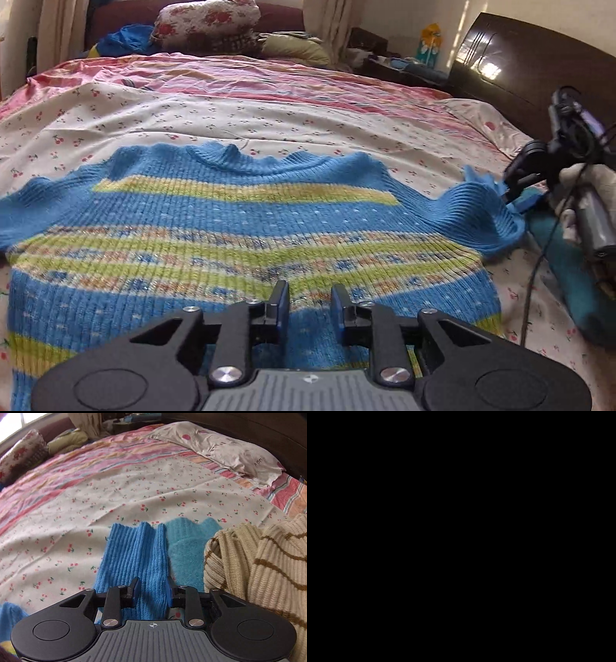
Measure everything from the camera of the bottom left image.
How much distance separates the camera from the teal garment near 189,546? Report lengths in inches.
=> 6.4 in
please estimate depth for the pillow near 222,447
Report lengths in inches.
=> 17.6 in
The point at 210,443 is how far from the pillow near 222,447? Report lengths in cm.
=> 7.0 cm
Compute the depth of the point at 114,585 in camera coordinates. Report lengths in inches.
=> 6.3 in
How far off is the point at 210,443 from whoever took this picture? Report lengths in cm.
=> 49.2 cm
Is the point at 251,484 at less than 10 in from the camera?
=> no
